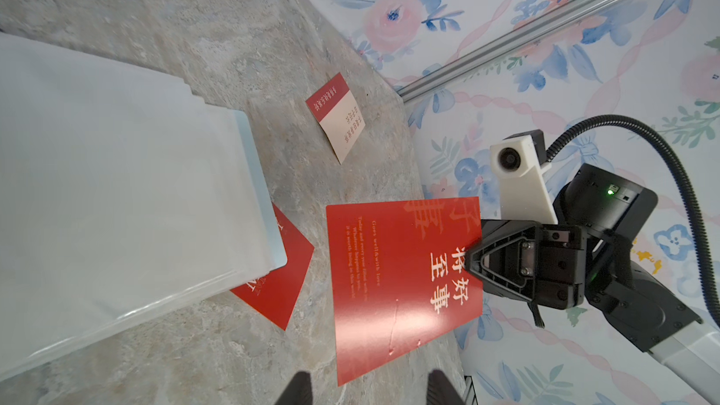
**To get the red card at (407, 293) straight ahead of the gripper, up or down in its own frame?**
The gripper should go down.

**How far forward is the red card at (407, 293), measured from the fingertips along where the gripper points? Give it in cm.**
It's 8.8 cm.

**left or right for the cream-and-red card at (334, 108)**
Left.

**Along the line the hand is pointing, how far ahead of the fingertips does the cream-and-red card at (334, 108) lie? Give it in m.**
Close to 0.398 m.

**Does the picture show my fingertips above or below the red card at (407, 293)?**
In the picture, the fingertips are below the red card at (407, 293).

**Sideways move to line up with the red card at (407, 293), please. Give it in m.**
Close to 0.024 m right.

